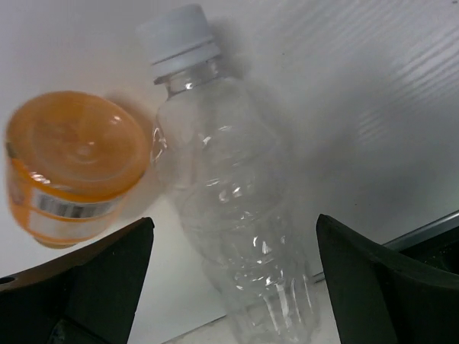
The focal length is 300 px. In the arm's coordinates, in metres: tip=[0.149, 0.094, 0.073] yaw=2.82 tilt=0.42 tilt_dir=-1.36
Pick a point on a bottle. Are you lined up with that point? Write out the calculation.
Bottle: at (224, 159)
Where the gripper would land: (255, 175)
Error right in the picture ≈ -0.019 m
Error up in the picture ≈ 0.010 m
Picture right, in the arm's axes = (cos(yaw), sin(yaw)) = (cos(2.82), sin(2.82)) = (-0.949, 0.316)
Picture up, in the arm's axes = (-sin(yaw), cos(yaw)) = (-0.316, -0.949)
Move = error right × picture right + error up × picture up = -0.019 × (-0.949, 0.316) + 0.010 × (-0.316, -0.949) = (0.015, -0.015) m
Target = tip + move = (0.149, 0.094) + (0.015, -0.015) = (0.164, 0.079) m
Distance to move = √(0.015² + (-0.015)²) = 0.021 m
Lined up (within 0.02 m)? 0.021 ≥ 0.02, so no
